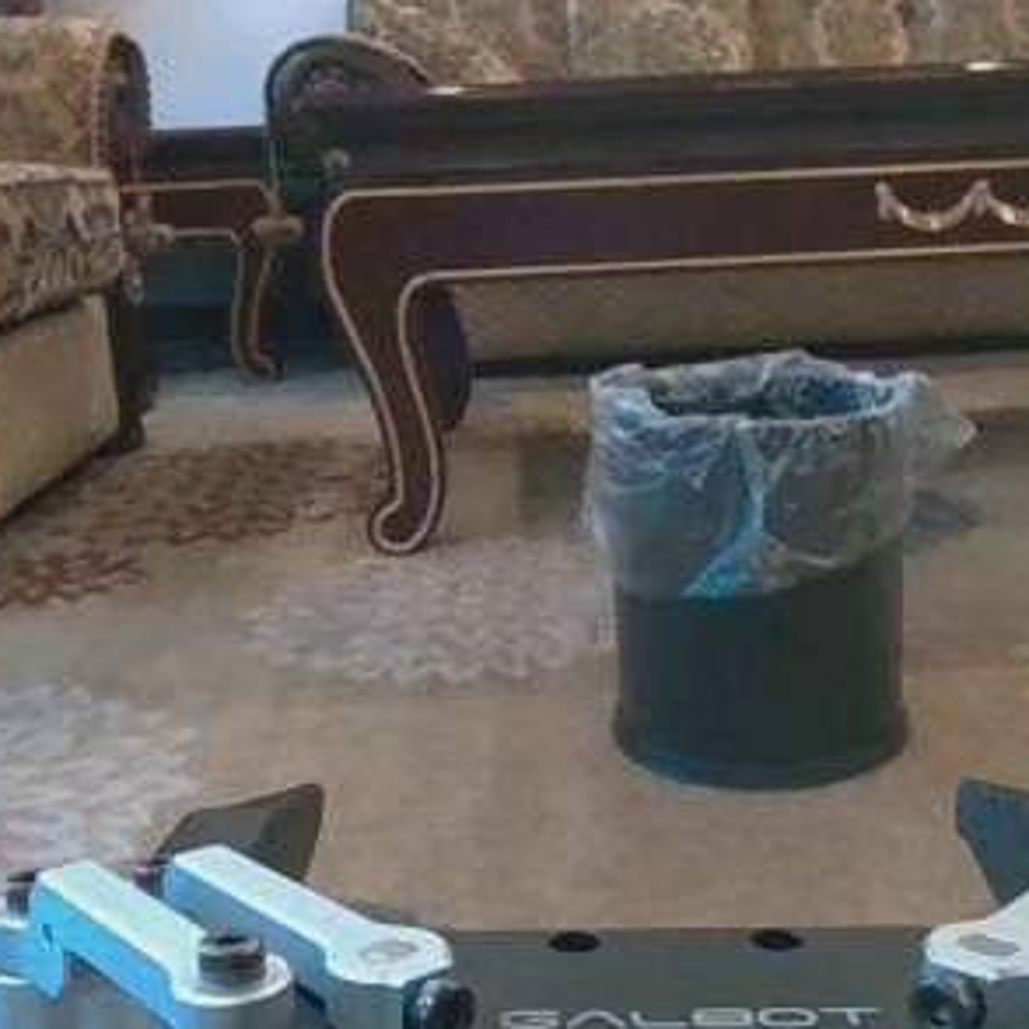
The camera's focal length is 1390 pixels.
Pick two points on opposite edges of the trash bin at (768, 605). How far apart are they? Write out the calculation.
True span ≈ 34.1 cm
Edge pixels: (757, 784), (785, 354)
Apparent span = sqrt((785 - 757)^2 + (784 - 354)^2) = 431 px
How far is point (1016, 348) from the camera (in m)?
2.816
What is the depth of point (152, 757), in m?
1.078
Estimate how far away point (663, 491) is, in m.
0.948
